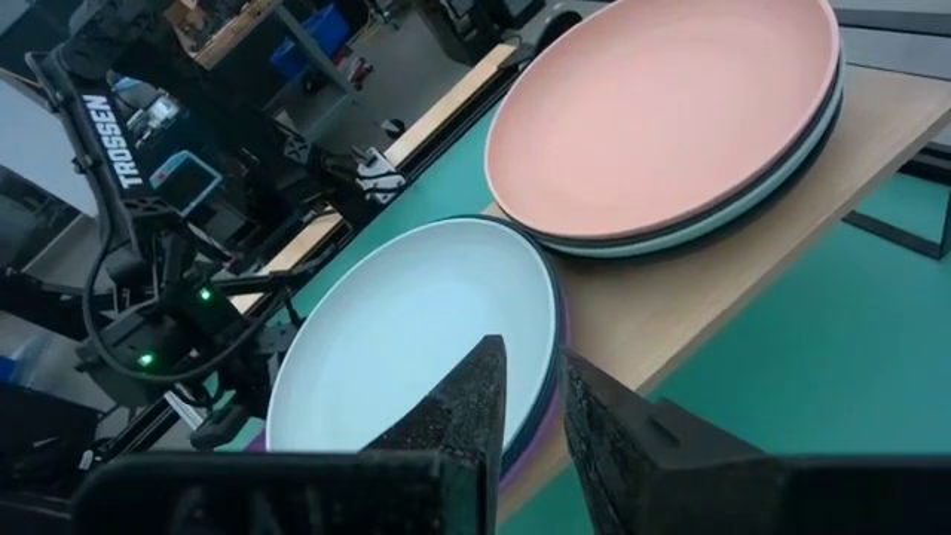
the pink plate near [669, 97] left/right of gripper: Right.
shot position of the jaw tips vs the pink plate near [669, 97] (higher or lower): Lower.
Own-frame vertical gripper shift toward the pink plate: Up.
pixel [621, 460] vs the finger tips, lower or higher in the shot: Lower.
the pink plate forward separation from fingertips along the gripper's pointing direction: 20.0 centimeters.
